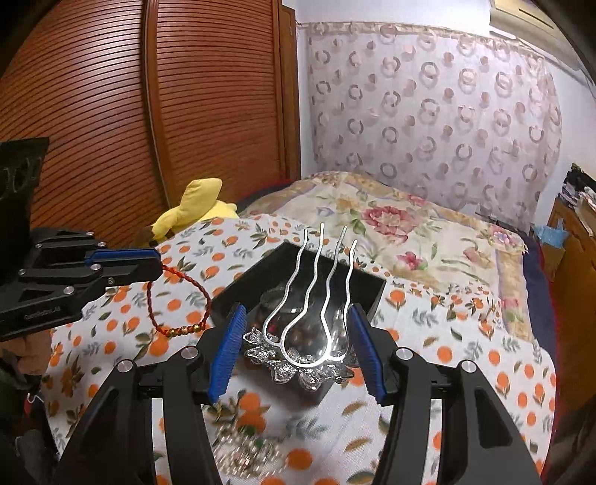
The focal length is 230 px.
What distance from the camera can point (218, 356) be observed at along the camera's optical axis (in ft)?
0.26

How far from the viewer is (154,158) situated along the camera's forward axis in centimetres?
69.8

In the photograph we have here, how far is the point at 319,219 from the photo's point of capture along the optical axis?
967 mm

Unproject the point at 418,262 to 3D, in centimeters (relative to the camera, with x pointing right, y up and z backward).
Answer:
(43.2, -3.9, -73.7)

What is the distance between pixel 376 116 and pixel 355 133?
256mm

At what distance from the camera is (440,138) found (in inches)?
54.98

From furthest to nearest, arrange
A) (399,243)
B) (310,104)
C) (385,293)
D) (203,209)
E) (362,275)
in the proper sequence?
(310,104), (399,243), (203,209), (385,293), (362,275)

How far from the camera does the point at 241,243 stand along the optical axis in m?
0.38

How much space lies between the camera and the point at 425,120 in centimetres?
139.3

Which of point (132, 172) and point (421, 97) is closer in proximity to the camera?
point (132, 172)

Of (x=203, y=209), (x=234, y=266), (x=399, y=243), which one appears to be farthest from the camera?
(x=399, y=243)

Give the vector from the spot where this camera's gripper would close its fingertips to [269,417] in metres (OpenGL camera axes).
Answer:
(-0.025, -0.109, -0.034)

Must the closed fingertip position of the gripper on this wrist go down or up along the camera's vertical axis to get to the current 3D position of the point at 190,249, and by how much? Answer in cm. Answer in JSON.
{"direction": "up", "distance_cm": 4.1}

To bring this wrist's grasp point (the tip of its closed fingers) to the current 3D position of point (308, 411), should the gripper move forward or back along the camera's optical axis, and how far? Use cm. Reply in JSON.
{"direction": "forward", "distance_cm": 3.9}

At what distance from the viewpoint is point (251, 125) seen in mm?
984

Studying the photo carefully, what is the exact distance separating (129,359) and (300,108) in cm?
228.2

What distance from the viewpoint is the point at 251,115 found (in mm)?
958

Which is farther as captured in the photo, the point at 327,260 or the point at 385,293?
the point at 385,293

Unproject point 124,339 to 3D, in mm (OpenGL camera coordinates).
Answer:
(-224, -113, -219)

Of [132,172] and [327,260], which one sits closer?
[327,260]

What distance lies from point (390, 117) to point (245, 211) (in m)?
1.48

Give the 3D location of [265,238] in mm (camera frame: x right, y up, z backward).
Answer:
(-52, 22, -386)

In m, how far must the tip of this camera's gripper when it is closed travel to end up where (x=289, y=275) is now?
0.17

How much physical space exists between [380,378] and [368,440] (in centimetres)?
13.9

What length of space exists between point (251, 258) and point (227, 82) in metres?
0.88

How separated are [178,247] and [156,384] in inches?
14.29

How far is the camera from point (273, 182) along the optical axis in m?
1.27
